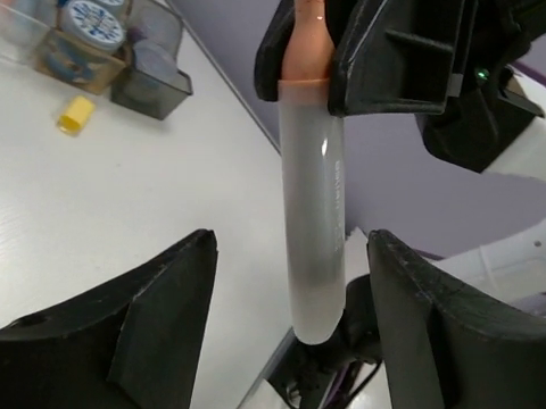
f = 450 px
* **distance camera to the stick at <313, 217>:** 12.5 centimetres
* **distance camera to the spot at pixel <250, 200>:** 64.4 centimetres
* **distance camera to the dark tray at <151, 74>:** 53.1 centimetres
* **distance camera to the yellow block at <75, 114>:** 48.1 centimetres
